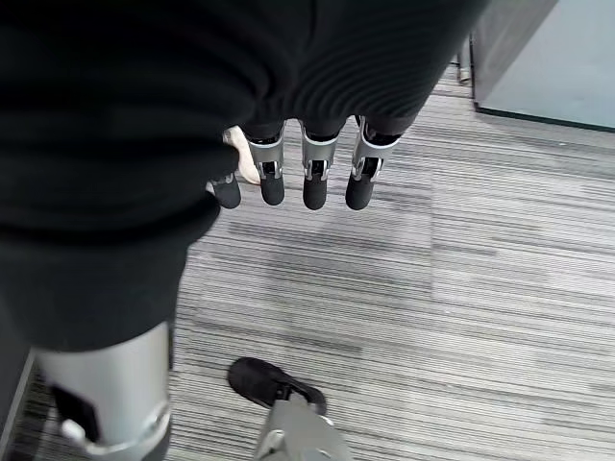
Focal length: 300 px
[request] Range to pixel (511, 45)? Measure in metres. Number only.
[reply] 0.61
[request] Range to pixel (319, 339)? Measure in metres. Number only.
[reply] 0.57
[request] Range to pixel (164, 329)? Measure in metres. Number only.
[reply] 0.07
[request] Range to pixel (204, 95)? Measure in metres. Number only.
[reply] 0.06
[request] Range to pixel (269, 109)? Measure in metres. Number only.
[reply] 0.08
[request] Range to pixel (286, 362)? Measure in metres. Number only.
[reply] 0.56
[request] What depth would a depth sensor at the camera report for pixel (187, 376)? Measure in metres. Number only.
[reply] 0.57
